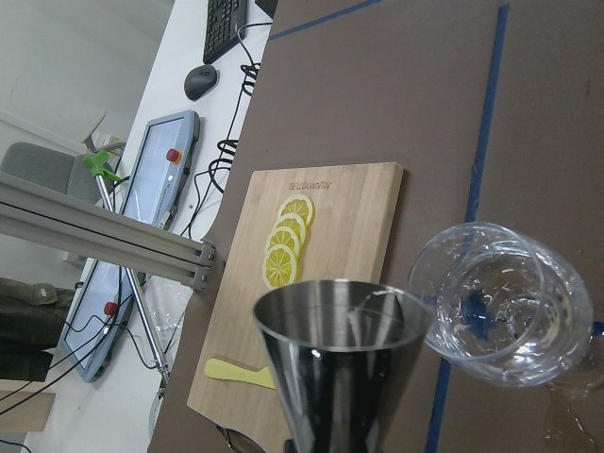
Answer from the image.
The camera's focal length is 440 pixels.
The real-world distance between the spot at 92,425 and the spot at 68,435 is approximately 103 millimeters.
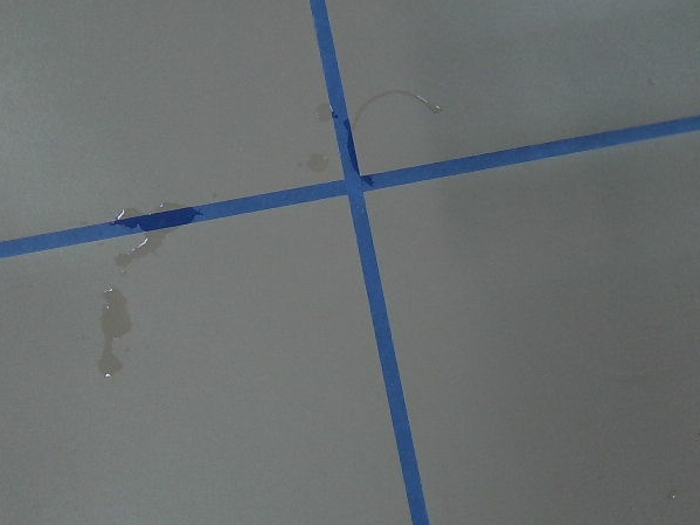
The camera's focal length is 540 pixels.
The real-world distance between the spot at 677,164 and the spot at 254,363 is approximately 302 millimeters.
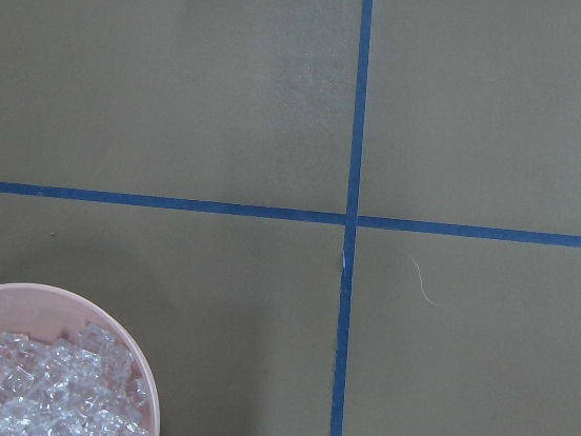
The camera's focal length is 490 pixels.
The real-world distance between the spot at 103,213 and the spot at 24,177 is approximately 86 millimeters.
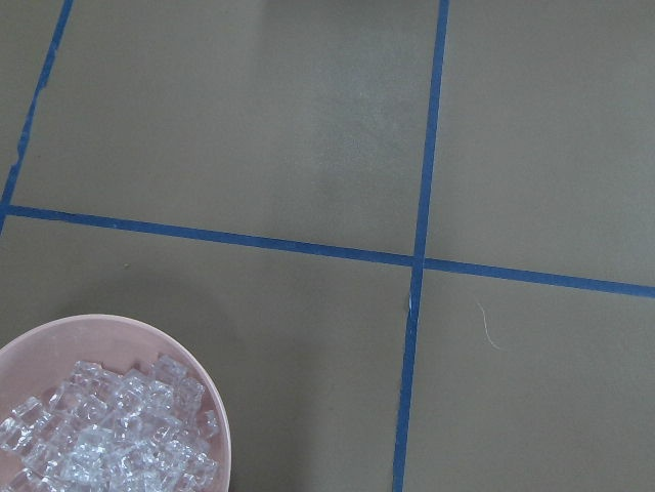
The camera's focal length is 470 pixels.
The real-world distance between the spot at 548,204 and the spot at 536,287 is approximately 82 millimeters.
